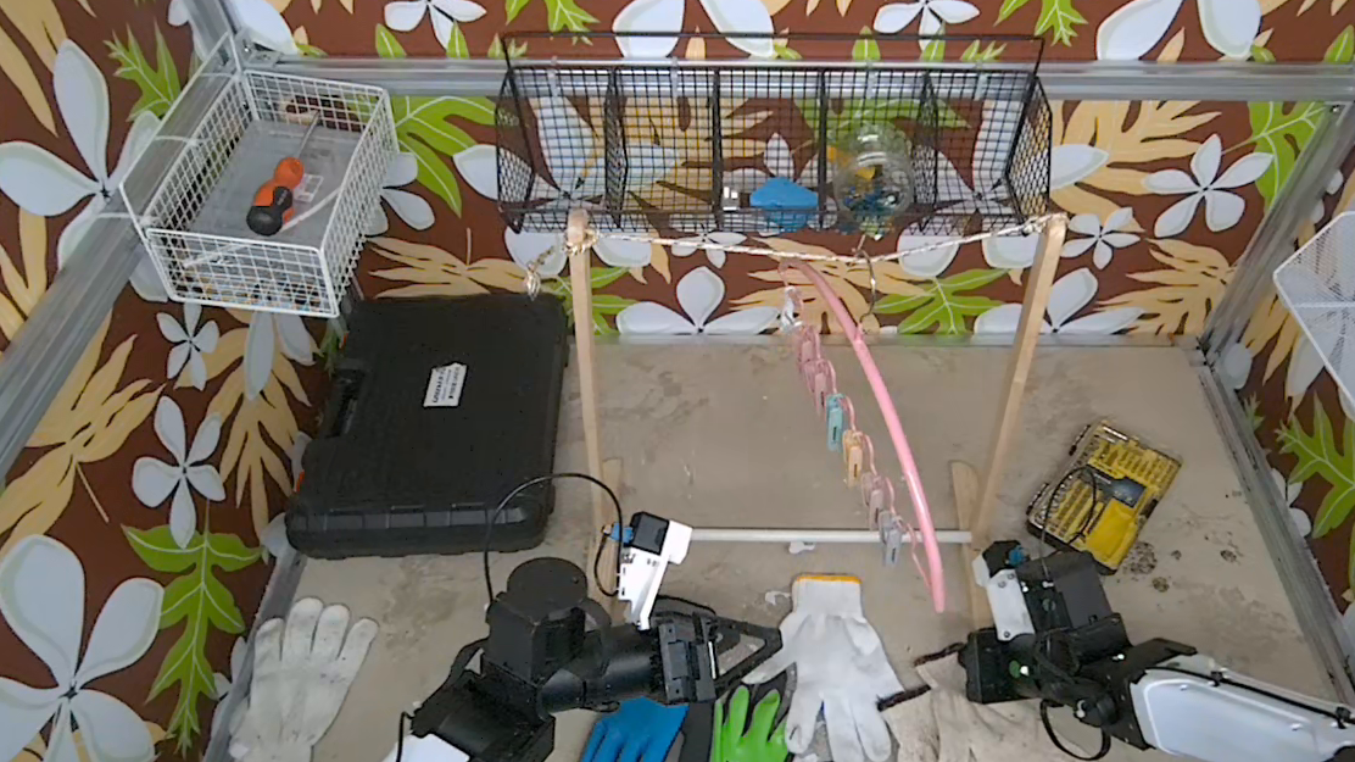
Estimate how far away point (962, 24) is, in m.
0.916
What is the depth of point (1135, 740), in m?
0.653
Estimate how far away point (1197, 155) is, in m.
1.052
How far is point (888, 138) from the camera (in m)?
0.949
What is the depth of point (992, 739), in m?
0.865
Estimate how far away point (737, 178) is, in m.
1.021
